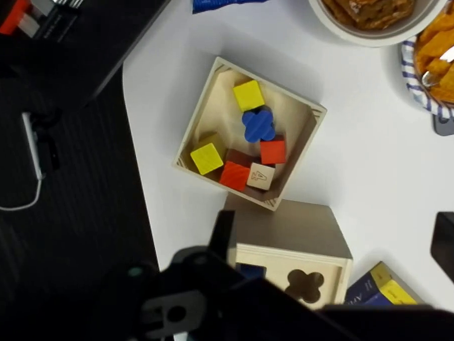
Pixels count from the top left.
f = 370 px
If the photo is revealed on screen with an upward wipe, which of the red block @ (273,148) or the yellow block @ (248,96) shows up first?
The red block.
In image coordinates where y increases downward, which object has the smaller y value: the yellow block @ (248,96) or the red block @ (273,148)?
The yellow block.
